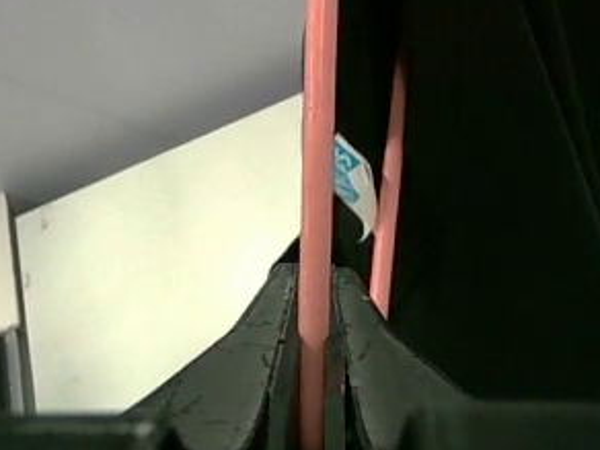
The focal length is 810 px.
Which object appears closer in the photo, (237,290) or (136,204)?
(237,290)

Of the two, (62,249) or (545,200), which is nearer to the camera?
(545,200)

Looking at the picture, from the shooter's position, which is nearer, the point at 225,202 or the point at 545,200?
the point at 545,200

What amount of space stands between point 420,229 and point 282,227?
500 millimetres

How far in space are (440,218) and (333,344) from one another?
98 mm

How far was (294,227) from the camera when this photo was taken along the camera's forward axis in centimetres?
69.8

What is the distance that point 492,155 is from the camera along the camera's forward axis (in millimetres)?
201

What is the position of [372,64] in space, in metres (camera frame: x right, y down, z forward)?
(0.017, -0.037, 0.182)

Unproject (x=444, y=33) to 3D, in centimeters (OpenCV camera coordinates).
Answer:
(3.3, -4.4, 18.2)

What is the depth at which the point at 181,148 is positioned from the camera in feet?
2.66

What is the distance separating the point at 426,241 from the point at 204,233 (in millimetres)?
527

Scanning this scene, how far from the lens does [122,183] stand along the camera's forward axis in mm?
795

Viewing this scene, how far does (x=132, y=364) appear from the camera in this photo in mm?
639

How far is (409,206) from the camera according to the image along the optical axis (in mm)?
199

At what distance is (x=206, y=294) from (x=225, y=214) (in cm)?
9.1

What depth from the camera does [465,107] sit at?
194 millimetres

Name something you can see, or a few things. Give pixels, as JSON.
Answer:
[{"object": "t-shirt", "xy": [527, 50]}]

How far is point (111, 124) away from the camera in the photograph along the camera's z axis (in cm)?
81.8
